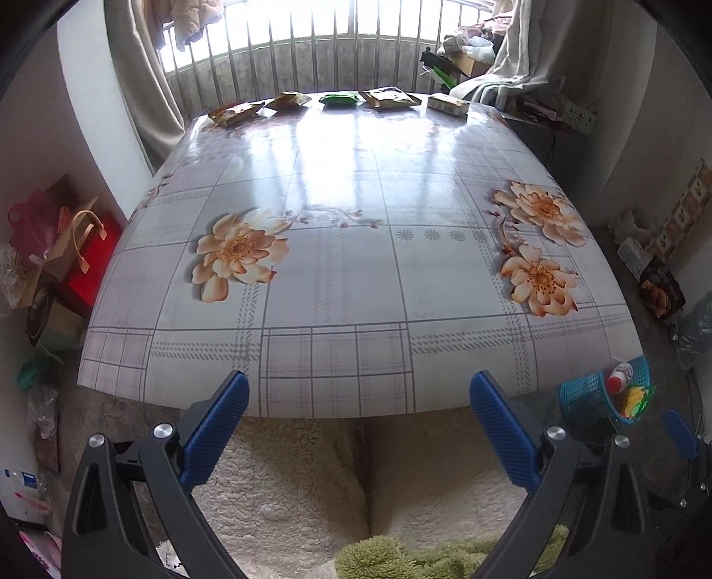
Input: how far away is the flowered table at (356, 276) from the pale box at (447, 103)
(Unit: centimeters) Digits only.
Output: 45.6
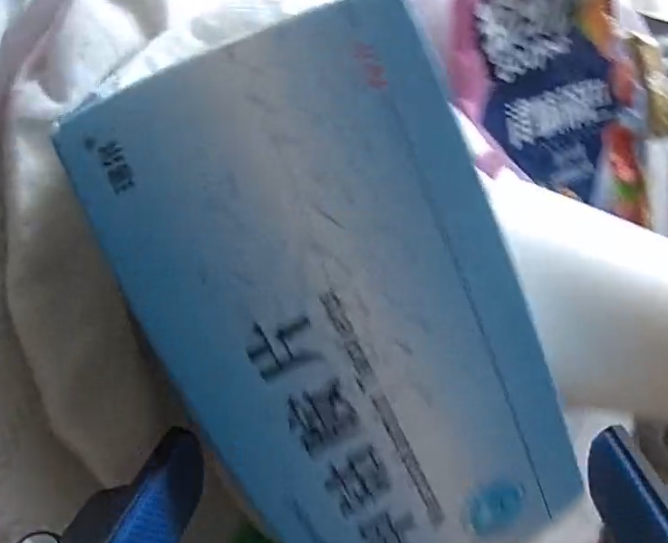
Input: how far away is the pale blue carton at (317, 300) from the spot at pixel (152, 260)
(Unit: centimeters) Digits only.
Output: 3.0
